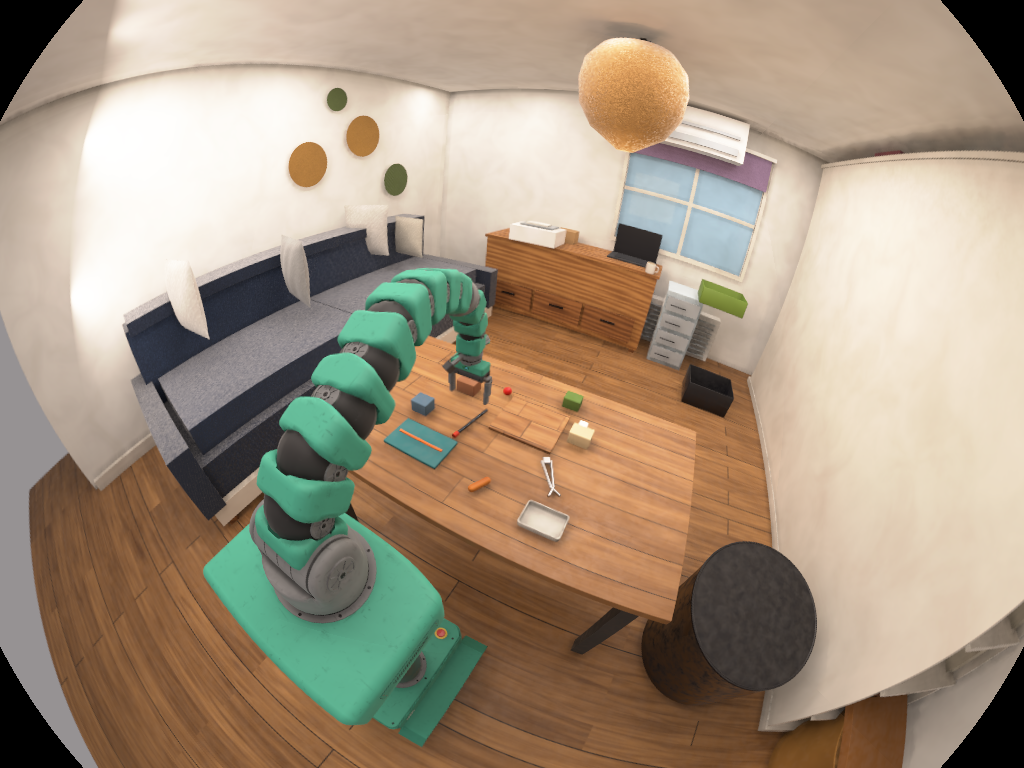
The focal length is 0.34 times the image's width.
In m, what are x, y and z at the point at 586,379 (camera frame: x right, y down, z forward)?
(0.651, -0.039, 2.985)

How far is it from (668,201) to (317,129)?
11.352ft

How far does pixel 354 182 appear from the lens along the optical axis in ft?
9.166

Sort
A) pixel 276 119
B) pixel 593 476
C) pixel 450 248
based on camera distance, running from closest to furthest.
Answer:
pixel 593 476
pixel 276 119
pixel 450 248

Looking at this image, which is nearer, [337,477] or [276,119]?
[337,477]

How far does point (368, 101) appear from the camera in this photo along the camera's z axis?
2400 mm

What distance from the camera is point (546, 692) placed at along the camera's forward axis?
1045 mm

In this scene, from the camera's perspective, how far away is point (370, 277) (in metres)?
2.916

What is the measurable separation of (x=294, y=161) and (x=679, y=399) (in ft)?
13.018

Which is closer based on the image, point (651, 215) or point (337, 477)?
point (337, 477)

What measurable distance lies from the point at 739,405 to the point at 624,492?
104.56 inches

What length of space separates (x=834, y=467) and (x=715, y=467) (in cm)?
96.9

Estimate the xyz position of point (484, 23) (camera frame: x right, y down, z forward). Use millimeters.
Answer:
(-168, -2208, 1293)

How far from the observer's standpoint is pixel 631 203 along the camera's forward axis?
125.79 inches

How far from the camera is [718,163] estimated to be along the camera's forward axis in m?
2.507

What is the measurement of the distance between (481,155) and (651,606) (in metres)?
4.490

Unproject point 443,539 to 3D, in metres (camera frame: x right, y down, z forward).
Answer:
(-0.353, 0.801, 1.642)

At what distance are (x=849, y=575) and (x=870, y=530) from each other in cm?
22.3

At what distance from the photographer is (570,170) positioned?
329.0 centimetres

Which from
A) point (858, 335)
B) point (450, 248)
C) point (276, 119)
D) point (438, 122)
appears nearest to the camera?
point (858, 335)

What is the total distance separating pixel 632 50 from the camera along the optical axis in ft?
3.479

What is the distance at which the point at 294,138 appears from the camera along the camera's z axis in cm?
198.0
